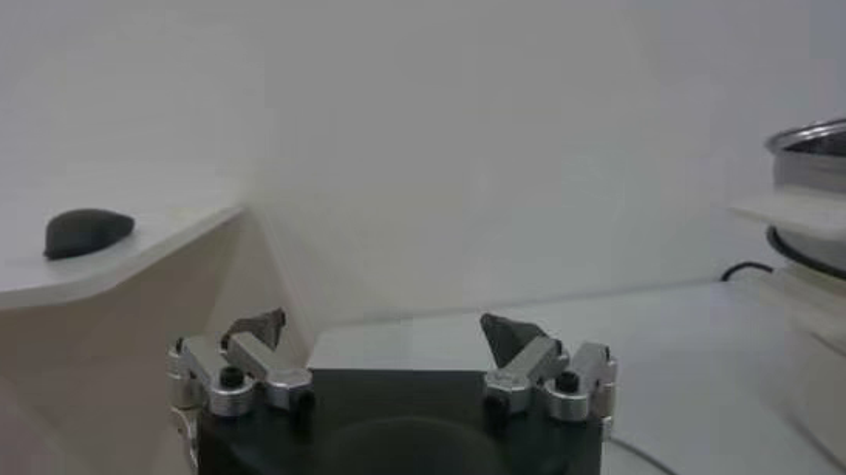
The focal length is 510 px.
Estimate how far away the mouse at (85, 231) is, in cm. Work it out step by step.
True span: about 8.8 cm
Opposite edges: (46, 238), (134, 223)
Apparent span = sqrt((134 - 46)^2 + (238 - 223)^2) = 89 px
Depth = focal length * true span / apparent span = 510 * 8.8 / 89 = 50.4 cm
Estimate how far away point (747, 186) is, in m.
0.651
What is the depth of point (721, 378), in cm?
46.9
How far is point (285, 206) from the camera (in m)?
0.705
